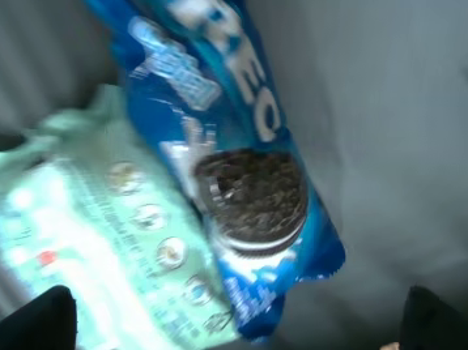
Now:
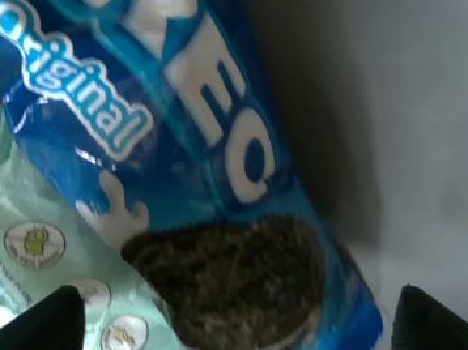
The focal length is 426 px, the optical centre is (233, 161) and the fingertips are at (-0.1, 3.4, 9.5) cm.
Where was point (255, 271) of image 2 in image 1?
[269, 185]
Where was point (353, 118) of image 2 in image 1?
[321, 105]
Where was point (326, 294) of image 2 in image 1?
[309, 210]
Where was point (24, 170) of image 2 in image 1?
[123, 127]
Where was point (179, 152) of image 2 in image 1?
[231, 108]
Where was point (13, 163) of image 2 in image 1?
[117, 122]
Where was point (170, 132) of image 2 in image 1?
[228, 97]
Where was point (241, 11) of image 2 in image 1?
[257, 38]
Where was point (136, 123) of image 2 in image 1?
[211, 91]
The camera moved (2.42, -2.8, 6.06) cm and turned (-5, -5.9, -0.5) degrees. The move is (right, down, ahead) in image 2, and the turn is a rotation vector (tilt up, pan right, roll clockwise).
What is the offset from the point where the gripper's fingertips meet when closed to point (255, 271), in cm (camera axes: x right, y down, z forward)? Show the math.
In image 1: (269, 185)
Lens distortion: small
Without the rotation = (269, 185) rotated by (5, 5.9, 0.5) degrees = (314, 148)
Disparity in y = 148 - 271 = -123 px
Pixels from centre = 148 - 161 = -13 px
Depth = (focal length · move down - pixels from centre · move ahead) / disparity = (426 · (-2.8) - (-13) · 6.06) / (-123) = (-1192.8 - (-78.78)) / (-123) = -1114.02 / (-123) = 9.1 cm
Right of the camera = (x - centre x) · depth / focal length = (255 - 233) · 9.1 / 426 = 0.5 cm
Down from the camera = (y - centre y) · depth / focal length = (271 - 161) · 9.1 / 426 = 2.3 cm
From the fingertips = (right, down, depth) - fingertips = (0.5, 2.3, 9.1) - (-0.1, 3.4, 9.5) = (0.6, -1.1, -0.4) cm
Would the fingertips close on that exact spot? maybe
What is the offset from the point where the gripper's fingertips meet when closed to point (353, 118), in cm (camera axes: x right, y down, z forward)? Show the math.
In image 1: (321, 105)
Lens distortion: small
Without the rotation = (321, 105) rotated by (5, 5.9, 0.5) degrees = (370, 66)
Disparity in y = 66 - 118 = -52 px
Pixels from centre = 66 - 161 = -95 px
Depth = (focal length · move down - pixels from centre · move ahead) / disparity = (426 · (-2.8) - (-95) · 6.06) / (-52) = (-1192.8 - (-575.7)) / (-52) = -617.1 / (-52) = 11.9 cm
Right of the camera = (x - centre x) · depth / focal length = (353 - 233) · 11.9 / 426 = 3.4 cm
Down from the camera = (y - centre y) · depth / focal length = (118 - 161) · 11.9 / 426 = -1.2 cm
From the fingertips = (right, down, depth) - fingertips = (3.4, -1.2, 11.9) - (-0.1, 3.4, 9.5) = (3.5, -4.6, 2.4) cm
Would the fingertips close on that exact spot? no
